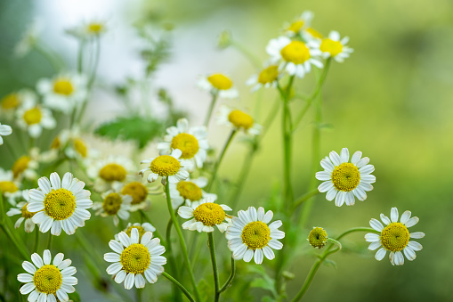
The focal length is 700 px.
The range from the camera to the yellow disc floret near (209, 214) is 212 mm.
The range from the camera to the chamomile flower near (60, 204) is 212 mm.
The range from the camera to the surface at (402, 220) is 213 mm.
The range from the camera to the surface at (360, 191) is 212 mm.
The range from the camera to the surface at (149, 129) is 277 mm.
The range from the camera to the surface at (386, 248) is 209 mm.
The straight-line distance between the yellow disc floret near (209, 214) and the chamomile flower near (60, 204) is 46 mm.
